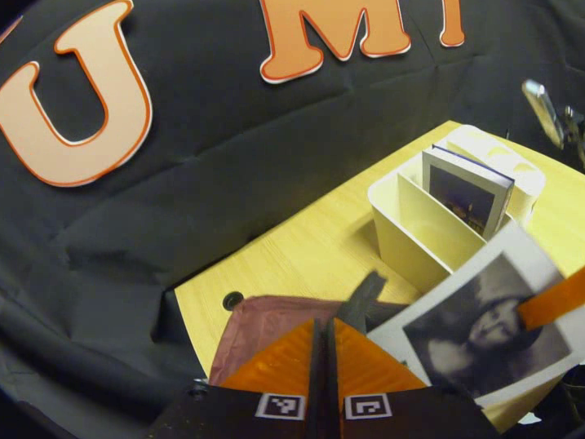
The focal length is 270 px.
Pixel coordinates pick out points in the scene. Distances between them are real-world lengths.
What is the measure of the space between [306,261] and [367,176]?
0.316 meters

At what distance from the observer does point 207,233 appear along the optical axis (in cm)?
54.1

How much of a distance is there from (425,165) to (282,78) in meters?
0.290

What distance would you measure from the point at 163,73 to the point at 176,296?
57.5 centimetres

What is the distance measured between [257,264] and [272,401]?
0.547 m

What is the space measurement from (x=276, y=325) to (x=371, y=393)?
331mm

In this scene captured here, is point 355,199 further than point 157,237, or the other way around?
point 355,199

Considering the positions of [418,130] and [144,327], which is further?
[418,130]

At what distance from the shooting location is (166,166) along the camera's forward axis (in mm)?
379

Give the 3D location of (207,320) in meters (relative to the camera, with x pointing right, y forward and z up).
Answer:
(-0.199, 0.531, -0.261)

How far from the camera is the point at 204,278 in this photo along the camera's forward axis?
61.6 cm

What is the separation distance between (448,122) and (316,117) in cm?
60.6

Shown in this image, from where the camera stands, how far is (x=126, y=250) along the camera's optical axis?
0.449m

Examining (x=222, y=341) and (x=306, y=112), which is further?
(x=306, y=112)

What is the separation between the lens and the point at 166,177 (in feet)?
1.292

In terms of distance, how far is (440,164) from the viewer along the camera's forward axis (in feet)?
1.146

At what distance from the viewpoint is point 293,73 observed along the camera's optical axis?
362 millimetres

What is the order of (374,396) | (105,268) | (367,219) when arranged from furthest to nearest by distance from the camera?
(367,219)
(105,268)
(374,396)

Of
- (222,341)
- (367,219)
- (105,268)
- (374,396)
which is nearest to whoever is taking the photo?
(374,396)

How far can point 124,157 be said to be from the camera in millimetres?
321

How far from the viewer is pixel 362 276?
0.495 m

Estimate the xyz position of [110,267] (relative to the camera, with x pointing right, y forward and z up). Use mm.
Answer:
(-394, 447, -116)

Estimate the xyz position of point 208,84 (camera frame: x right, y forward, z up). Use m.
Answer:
(-0.127, 0.314, 0.220)
